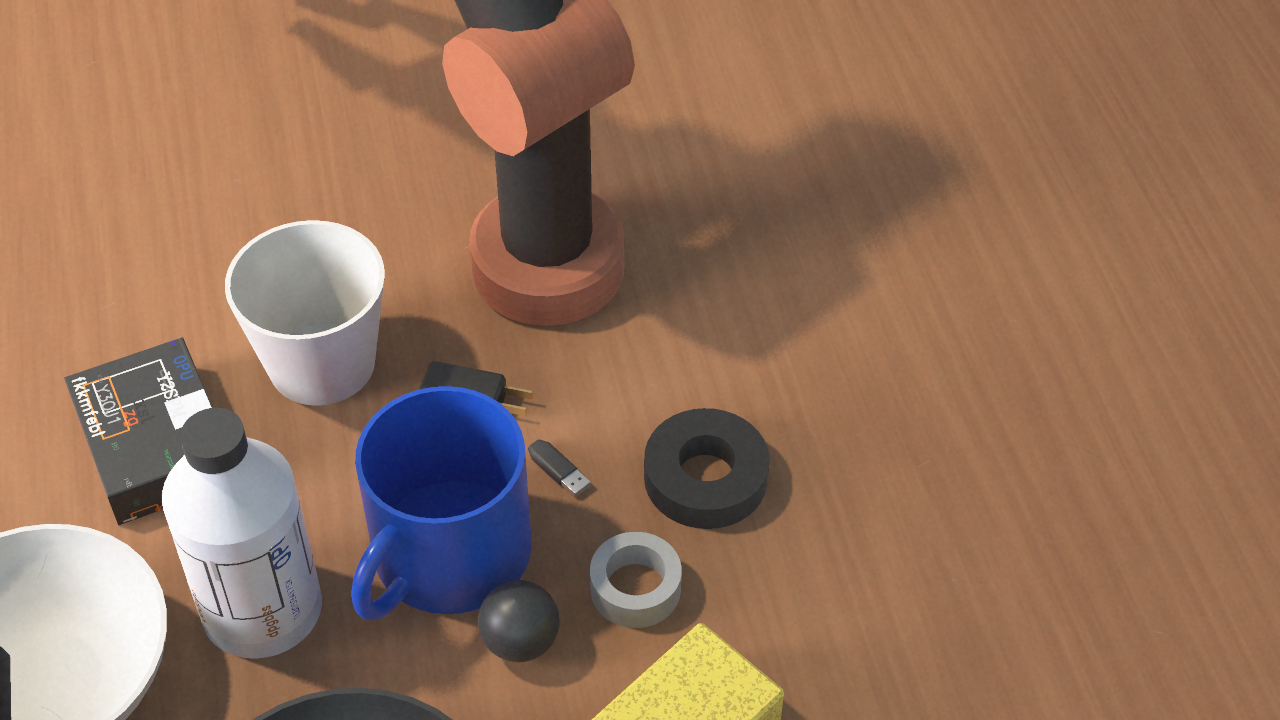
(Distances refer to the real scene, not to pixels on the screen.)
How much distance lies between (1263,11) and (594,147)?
0.492m

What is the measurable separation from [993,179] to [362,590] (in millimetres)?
516

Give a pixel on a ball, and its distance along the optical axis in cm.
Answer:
[518,621], 95.9 cm

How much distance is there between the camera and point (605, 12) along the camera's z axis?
1.013m

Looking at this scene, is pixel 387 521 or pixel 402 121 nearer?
pixel 387 521

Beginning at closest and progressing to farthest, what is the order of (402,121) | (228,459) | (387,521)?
(228,459), (387,521), (402,121)

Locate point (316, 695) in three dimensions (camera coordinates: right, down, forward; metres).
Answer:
(-0.161, 0.167, 0.930)

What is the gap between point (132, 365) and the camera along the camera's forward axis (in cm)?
107.7

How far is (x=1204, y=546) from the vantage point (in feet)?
3.405

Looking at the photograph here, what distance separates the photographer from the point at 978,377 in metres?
1.113

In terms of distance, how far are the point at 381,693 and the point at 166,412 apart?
0.759ft

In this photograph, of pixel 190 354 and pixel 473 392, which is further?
pixel 190 354

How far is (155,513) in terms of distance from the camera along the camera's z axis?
1.048m

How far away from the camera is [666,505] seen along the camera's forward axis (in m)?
1.040

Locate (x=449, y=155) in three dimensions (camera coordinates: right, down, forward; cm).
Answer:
(-12.5, -13.5, 122.8)

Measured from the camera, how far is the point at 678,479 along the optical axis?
3.416 feet

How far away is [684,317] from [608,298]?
0.048 m

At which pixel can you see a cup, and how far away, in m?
(310, 299), 1.118 m

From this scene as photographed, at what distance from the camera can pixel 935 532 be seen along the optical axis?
1043 mm
